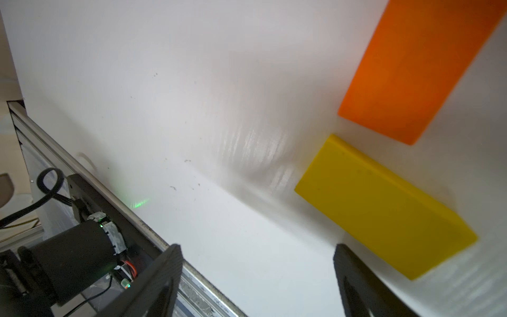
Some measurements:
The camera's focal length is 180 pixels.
Measured against the yellow square at <384, 209> and the orange block at <420, 69>, the gripper tips sit closer to the yellow square.
